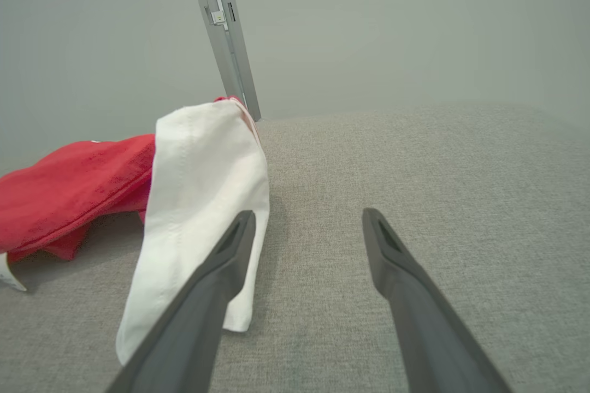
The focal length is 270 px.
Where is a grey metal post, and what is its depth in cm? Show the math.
Location: (228, 54)
Endpoints: (216, 63), (247, 55)
Size in the image = sqrt((247 - 216)^2 + (63 - 55)^2) = 32 px
Actual size: about 7.4 cm
Distance from the camera = focal length * actual size / size in the image = 270 * 7.4 / 32 = 62.4 cm
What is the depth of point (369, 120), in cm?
35.3
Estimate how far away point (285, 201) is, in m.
0.236
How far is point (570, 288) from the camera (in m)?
0.156
